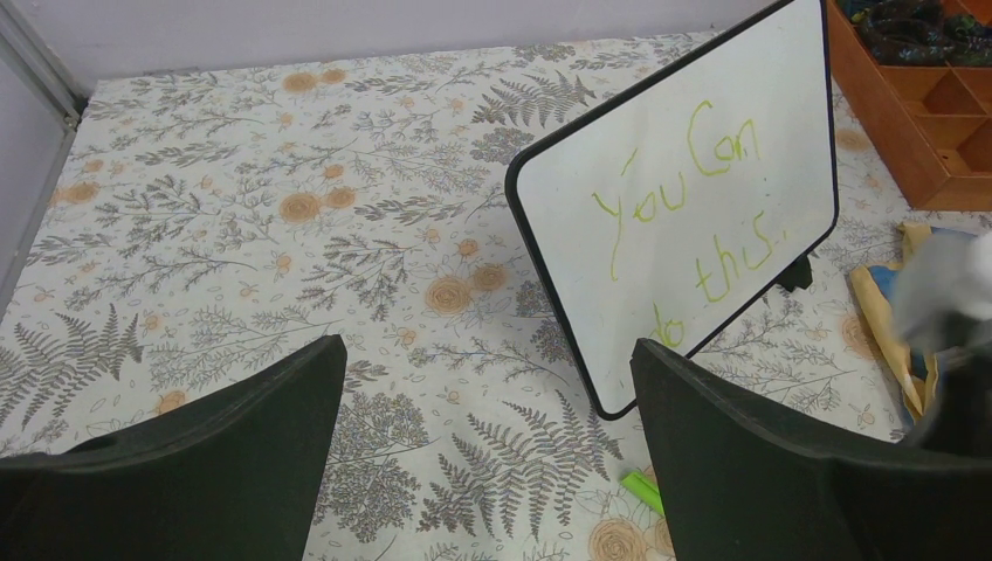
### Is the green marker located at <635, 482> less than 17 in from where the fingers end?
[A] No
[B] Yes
B

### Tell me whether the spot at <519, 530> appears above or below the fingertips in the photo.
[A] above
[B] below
B

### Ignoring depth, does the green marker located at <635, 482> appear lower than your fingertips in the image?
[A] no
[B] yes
B

